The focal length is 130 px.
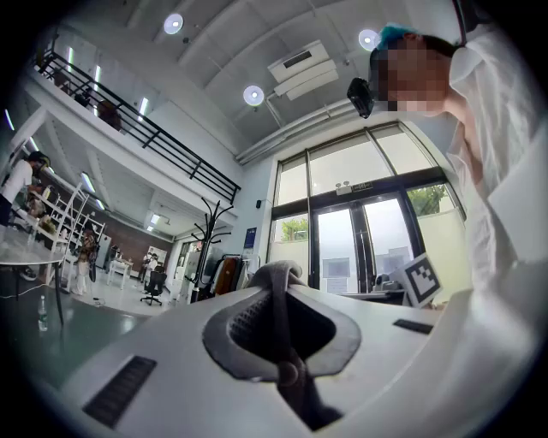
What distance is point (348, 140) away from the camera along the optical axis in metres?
2.749

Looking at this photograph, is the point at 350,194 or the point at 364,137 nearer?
the point at 350,194

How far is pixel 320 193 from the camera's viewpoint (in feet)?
8.044

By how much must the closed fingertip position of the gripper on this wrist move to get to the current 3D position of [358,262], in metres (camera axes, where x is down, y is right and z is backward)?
(0.570, 1.188, -1.524)

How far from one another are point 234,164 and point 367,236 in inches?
165.09

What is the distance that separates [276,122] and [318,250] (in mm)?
3949

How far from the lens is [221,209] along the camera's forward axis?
3027 millimetres

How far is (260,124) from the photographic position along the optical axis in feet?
12.163

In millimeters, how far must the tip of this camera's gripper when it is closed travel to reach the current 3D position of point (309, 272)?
2057

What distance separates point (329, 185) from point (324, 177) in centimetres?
27.0

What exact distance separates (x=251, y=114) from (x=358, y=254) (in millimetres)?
4752

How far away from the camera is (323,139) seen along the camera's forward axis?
3027mm

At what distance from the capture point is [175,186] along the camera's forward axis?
7.174 feet

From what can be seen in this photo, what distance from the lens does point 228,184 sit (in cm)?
362.7

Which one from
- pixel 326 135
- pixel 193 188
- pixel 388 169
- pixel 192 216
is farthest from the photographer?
pixel 192 216

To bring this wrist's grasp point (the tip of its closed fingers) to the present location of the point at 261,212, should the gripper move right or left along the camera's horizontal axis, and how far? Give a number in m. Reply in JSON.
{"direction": "left", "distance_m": 0.317}

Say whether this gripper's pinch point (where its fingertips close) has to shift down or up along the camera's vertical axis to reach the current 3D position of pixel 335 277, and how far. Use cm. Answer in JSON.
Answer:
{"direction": "down", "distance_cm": 82.4}

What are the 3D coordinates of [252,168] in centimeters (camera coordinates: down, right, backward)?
(-165.2, -76.8, -403.4)

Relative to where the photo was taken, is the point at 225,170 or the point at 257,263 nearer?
the point at 257,263

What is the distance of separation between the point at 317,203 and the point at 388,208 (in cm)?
124.3

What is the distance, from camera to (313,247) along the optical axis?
2115 mm

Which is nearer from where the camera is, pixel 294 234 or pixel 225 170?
pixel 294 234

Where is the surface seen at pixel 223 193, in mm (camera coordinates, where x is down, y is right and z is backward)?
(-716, -1448, -3439)

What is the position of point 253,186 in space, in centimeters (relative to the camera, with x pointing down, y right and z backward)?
(-90.4, -63.0, -351.0)

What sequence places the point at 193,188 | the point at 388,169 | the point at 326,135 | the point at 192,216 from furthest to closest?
the point at 192,216
the point at 326,135
the point at 193,188
the point at 388,169

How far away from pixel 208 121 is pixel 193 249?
4.801 meters

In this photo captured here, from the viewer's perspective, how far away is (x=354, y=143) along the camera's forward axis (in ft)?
8.553
